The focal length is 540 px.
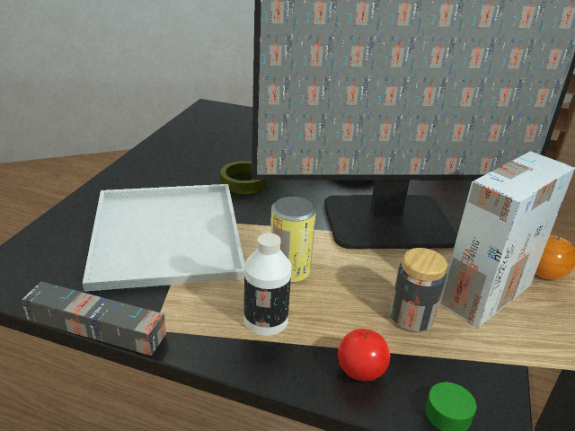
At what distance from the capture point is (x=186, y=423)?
1670 mm

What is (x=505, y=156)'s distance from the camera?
94.3 centimetres

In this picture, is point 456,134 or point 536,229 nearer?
point 536,229

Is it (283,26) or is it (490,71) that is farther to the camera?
(490,71)

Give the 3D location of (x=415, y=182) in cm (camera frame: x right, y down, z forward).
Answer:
(26.8, -6.9, 113.9)

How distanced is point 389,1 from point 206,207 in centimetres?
47.6

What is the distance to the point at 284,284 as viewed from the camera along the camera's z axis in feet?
2.30

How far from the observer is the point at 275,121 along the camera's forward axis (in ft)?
2.85

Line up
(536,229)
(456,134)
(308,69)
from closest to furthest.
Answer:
1. (536,229)
2. (308,69)
3. (456,134)

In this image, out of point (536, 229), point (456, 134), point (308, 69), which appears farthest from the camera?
point (456, 134)

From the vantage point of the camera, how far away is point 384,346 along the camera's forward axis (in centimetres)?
66.3

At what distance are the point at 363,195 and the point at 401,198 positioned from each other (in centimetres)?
9.8

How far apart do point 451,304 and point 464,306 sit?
0.02 metres

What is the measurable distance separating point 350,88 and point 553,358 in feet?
1.58

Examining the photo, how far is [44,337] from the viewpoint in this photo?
2.430ft

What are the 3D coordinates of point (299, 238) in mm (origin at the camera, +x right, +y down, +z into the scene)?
(17, 34, 788)

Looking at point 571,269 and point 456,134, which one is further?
point 456,134

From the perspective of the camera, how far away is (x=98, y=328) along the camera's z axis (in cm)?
69.7

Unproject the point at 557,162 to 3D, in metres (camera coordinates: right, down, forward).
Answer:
(0.373, -0.073, 0.760)

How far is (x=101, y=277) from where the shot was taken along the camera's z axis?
2.678ft

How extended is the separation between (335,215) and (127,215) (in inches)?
15.05

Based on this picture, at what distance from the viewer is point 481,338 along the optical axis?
757mm

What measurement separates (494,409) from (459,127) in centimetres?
45.4
